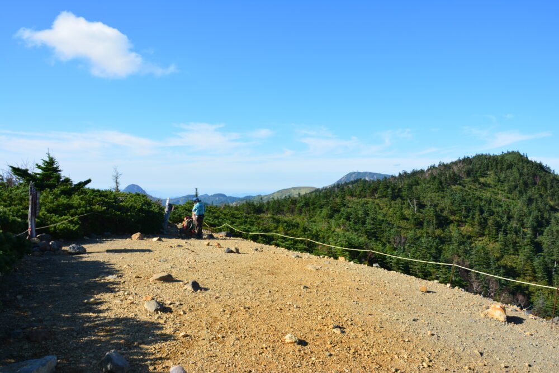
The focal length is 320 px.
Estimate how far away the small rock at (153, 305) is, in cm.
578.9
